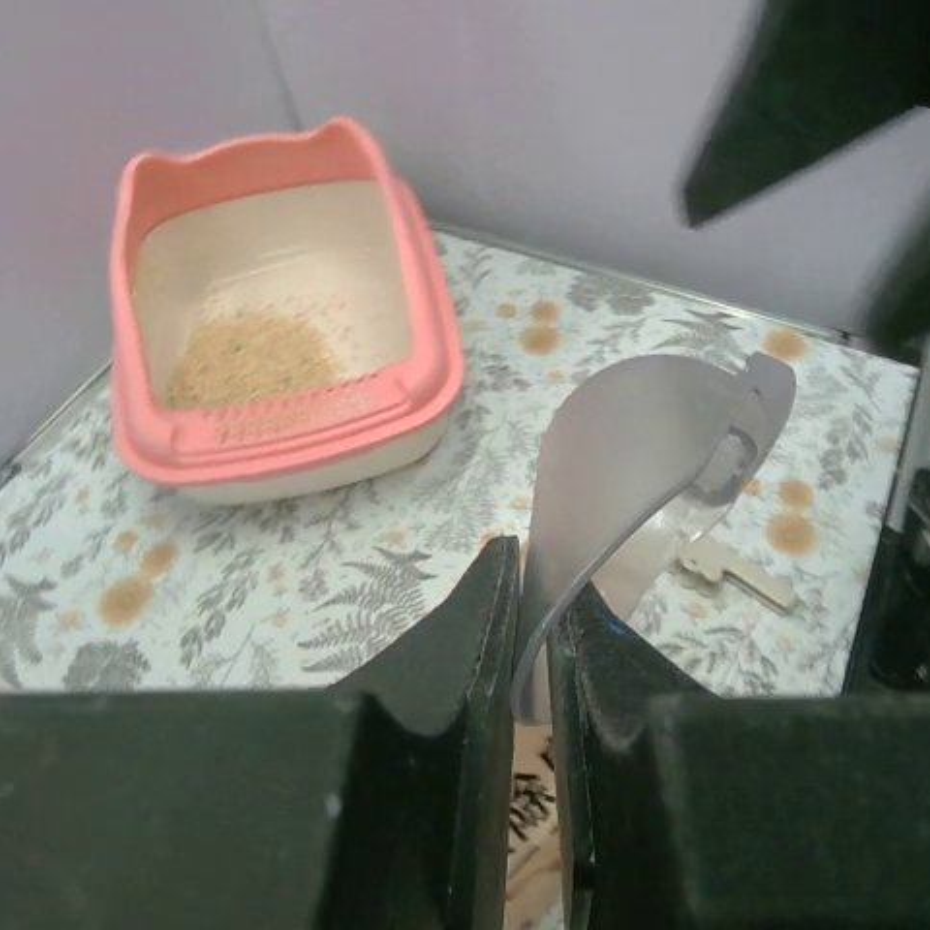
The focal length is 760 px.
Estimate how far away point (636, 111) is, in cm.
70.0
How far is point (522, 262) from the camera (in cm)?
82.1
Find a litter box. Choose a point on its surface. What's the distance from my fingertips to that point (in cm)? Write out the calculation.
Where the fingertips would meet: at (533, 564), depth ≈ 14.9 cm
Litter box: at (287, 343), depth ≈ 74.3 cm
Forward = object depth - fingertip depth = 74.3 - 14.9 = 59.4 cm
Right of the fingertips ≈ -24.7 cm
Down from the fingertips ≈ -14.4 cm
Distance = sqrt(forward^2 + right^2 + down^2) = sqrt(59.4^2 + (-24.7)^2 + (-14.4)^2) = 65.9 cm
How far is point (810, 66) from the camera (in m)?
0.197
